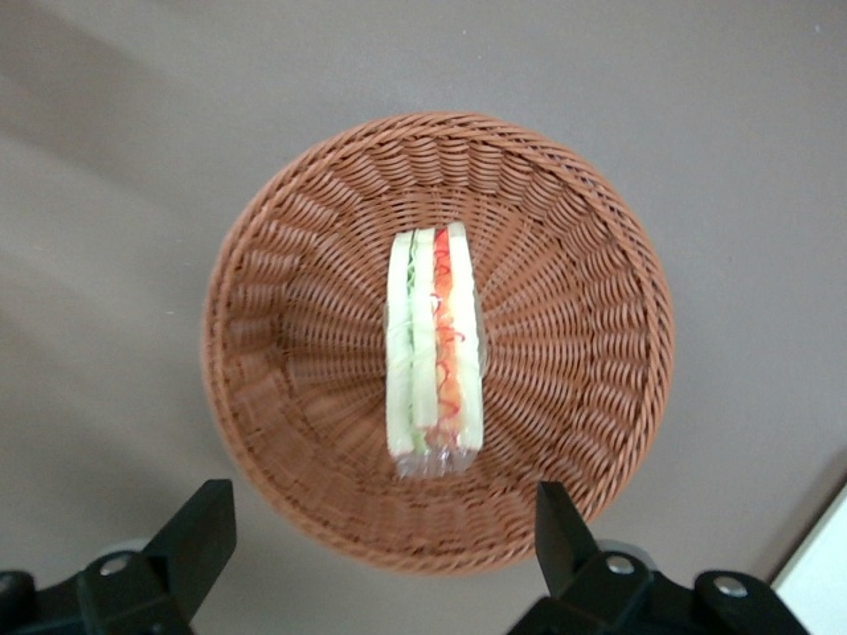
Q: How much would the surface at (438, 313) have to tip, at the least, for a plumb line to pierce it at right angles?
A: About 35°
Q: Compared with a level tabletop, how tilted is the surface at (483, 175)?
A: About 64°
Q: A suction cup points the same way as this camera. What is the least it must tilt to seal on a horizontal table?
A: About 7°
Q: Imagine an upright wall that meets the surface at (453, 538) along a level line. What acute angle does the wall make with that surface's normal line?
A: About 57°
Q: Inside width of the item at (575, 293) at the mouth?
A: About 272 mm
